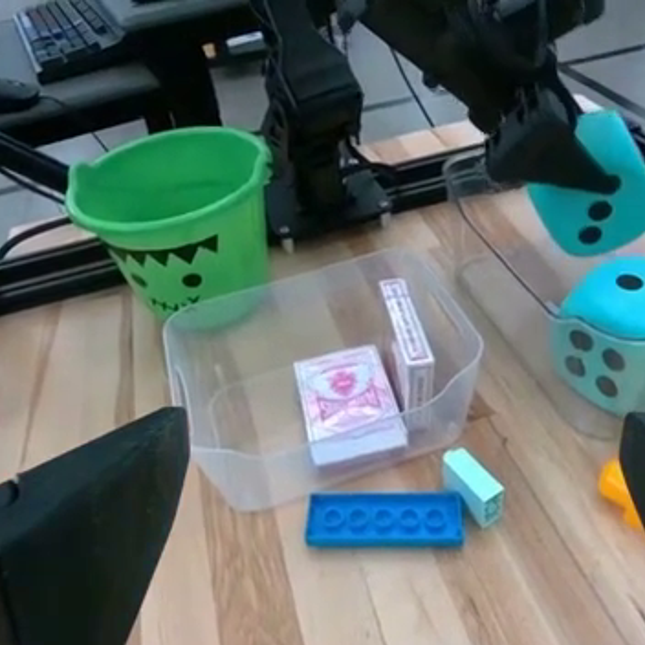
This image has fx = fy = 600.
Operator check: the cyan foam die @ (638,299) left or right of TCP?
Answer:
right
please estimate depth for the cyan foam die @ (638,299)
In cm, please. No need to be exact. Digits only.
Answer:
39
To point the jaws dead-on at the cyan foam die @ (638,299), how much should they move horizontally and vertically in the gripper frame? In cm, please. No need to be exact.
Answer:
18 right; 6 down
